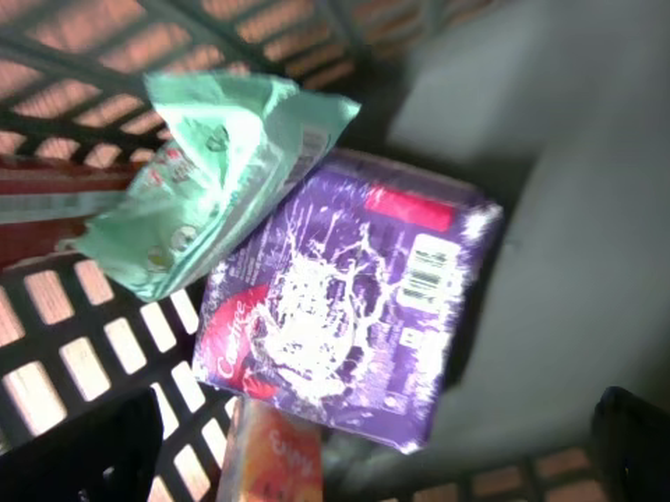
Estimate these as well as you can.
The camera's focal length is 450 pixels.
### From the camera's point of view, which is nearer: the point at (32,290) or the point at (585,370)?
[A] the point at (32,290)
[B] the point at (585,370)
[A]

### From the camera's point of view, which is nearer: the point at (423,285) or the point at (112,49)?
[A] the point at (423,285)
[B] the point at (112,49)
[B]

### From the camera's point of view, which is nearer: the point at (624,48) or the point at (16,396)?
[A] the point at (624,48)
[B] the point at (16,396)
[B]

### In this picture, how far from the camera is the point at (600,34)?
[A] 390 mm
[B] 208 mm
[B]

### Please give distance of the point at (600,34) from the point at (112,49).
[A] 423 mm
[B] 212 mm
[B]

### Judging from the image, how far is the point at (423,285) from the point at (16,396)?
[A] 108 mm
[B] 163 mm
[B]

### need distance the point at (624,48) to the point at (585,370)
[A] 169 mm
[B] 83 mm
[A]

